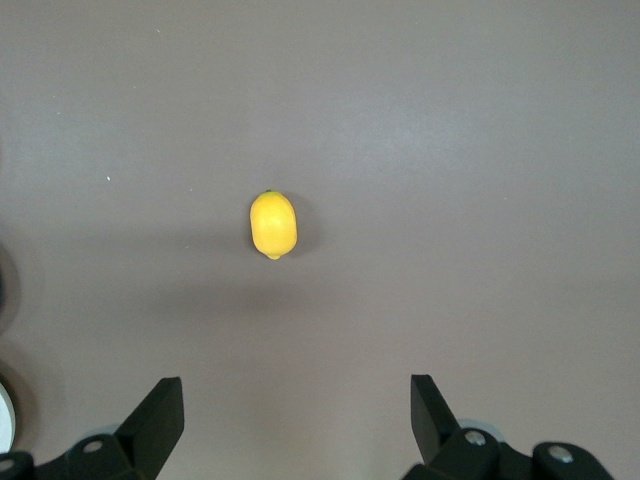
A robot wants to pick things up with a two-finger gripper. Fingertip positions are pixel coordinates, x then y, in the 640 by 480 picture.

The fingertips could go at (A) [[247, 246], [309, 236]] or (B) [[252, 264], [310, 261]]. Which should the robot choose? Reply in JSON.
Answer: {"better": "A", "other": "slips"}

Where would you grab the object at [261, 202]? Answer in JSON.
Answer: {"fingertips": [[246, 227], [304, 220]]}

